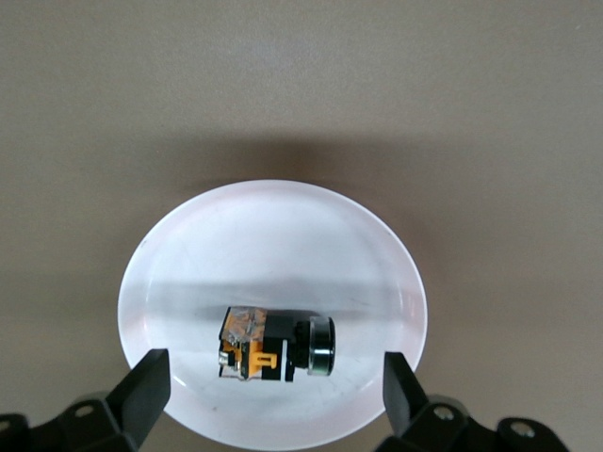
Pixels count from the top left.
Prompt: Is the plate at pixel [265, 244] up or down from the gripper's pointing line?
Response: up

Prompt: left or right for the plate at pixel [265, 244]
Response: left

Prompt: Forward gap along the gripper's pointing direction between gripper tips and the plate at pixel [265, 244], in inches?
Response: 2.4 in

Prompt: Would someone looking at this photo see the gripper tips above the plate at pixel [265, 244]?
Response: no

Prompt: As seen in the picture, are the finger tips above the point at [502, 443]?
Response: yes

